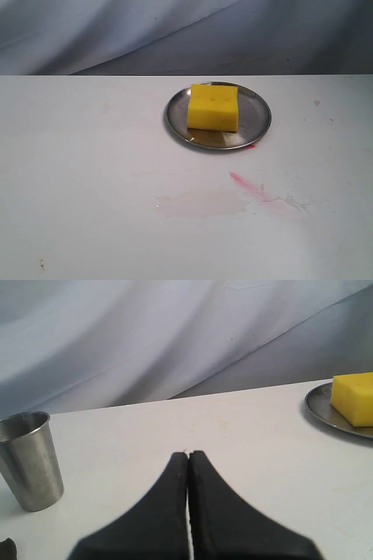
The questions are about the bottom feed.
Determine how far the end effector tips are from the steel cup at (32, 458). [inches] Roughly is fine. Leave out the unit. 12
How much do the fingers need to go left or right to get in line with the sponge at (355, 396) (inches)? Roughly is fine. Leave out the unit. Positive means right. +11
Is the gripper going to be short of the sponge at (355, 396) even after moving 30 in in the direction it points? True or false? False.
